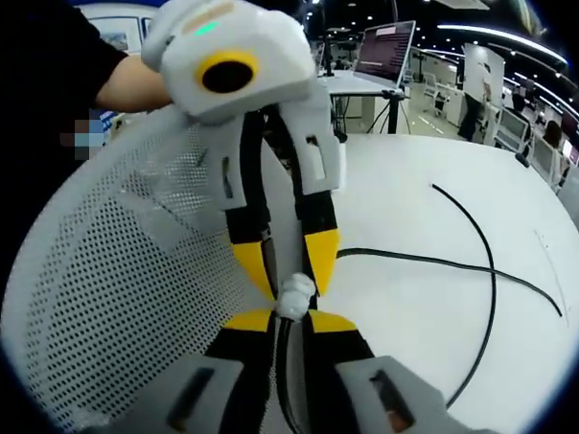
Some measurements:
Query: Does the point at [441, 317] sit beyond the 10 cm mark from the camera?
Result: yes
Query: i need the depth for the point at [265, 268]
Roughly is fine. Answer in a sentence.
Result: The camera is separated from the point at [265, 268] by 12 cm.
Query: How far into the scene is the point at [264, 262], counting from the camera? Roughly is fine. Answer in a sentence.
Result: From the lens, the point at [264, 262] is about 12 cm away.
